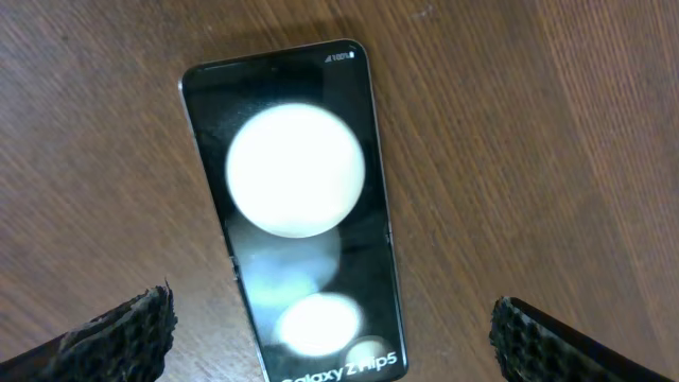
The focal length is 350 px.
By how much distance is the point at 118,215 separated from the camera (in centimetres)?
15.2

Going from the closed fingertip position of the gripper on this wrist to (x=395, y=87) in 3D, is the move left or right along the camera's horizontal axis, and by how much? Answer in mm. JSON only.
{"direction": "right", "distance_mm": 26}

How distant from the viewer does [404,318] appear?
7.32 inches

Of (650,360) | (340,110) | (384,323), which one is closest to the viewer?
(340,110)

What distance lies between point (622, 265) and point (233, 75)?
0.766 feet

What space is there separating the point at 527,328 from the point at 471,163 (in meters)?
0.101

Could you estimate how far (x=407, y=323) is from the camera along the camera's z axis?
18.7 centimetres

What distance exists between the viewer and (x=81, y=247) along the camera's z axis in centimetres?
15.3

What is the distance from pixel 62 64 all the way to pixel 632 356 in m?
0.344

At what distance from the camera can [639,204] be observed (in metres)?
0.190

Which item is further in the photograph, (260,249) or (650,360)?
(650,360)

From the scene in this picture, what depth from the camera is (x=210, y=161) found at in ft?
0.475

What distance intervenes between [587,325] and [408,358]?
4.41 inches

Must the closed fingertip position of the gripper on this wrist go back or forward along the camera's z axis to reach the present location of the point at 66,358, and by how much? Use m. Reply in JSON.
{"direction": "back", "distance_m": 0.035}

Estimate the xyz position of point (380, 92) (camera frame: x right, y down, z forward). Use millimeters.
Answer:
(18, -45, 155)

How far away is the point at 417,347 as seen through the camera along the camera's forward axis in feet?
0.630

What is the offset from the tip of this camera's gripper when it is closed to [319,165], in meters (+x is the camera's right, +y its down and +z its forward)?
(-0.008, -0.046, 0.057)

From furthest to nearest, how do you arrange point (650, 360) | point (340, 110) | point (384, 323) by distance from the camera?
point (650, 360) > point (384, 323) > point (340, 110)

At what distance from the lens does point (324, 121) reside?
148 mm

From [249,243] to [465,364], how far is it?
0.474ft

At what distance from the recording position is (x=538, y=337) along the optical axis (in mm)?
78

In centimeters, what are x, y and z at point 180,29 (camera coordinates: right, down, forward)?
(-6.4, -6.6, 13.8)

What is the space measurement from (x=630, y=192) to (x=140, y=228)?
9.94 inches

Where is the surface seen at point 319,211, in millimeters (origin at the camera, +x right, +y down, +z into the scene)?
(-9, 9, 157)

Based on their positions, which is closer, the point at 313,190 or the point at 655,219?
the point at 313,190

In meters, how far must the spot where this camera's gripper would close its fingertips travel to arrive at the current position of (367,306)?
0.083

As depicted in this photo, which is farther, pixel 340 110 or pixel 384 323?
pixel 384 323
